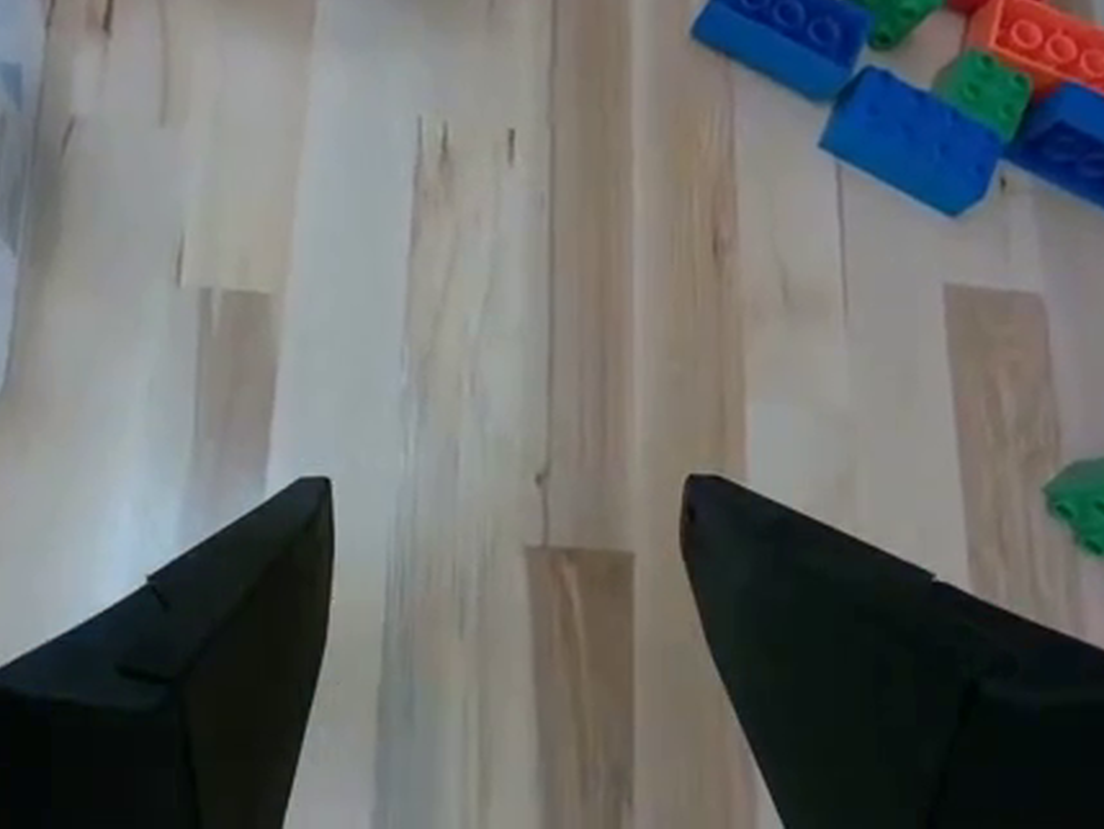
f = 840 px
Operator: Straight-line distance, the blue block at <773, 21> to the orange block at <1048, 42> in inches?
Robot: about 4.8 inches
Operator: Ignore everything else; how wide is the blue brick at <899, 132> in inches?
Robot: about 1.4 inches
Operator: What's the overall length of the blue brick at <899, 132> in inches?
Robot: about 2.6 inches
